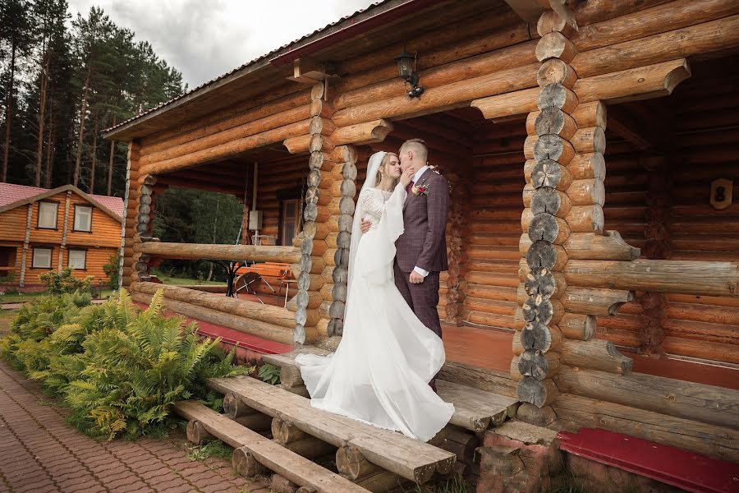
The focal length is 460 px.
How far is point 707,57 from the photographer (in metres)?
3.61

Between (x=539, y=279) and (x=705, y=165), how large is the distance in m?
3.80

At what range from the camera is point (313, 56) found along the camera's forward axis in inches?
232

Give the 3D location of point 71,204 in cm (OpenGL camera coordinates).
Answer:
(-1692, 240, -2605)

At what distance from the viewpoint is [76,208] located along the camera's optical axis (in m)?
26.4

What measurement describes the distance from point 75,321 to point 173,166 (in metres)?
4.25

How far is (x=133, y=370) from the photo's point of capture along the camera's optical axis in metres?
5.07

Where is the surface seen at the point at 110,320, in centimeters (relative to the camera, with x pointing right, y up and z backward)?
(-370, -105, -657)

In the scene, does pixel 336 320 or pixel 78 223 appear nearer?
pixel 336 320

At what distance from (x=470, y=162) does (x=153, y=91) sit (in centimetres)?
3299

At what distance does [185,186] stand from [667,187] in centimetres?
1109

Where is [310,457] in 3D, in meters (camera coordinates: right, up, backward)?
(-0.56, -2.02, -4.41)

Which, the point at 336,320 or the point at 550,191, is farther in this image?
the point at 336,320

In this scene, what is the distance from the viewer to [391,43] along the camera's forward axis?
5.60 metres

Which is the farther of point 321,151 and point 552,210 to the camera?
point 321,151

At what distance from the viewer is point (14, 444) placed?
4.78m

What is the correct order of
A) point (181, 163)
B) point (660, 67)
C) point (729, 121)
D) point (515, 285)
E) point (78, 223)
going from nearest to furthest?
point (660, 67) → point (729, 121) → point (515, 285) → point (181, 163) → point (78, 223)

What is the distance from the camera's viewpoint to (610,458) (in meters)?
3.15

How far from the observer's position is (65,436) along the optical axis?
5.08 m

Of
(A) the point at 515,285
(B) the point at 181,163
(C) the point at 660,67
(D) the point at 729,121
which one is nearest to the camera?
(C) the point at 660,67

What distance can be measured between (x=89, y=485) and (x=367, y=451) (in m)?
2.45

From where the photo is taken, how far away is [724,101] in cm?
577

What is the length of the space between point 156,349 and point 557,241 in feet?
14.7
